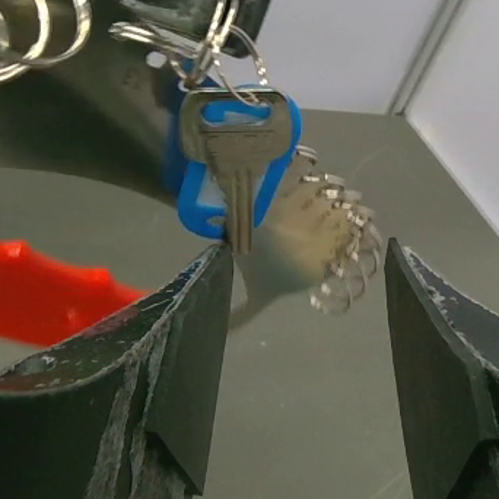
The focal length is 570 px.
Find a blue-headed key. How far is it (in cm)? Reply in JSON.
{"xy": [238, 145], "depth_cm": 12.7}
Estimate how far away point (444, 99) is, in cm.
97.3
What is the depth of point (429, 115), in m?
1.005
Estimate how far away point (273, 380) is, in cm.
51.7
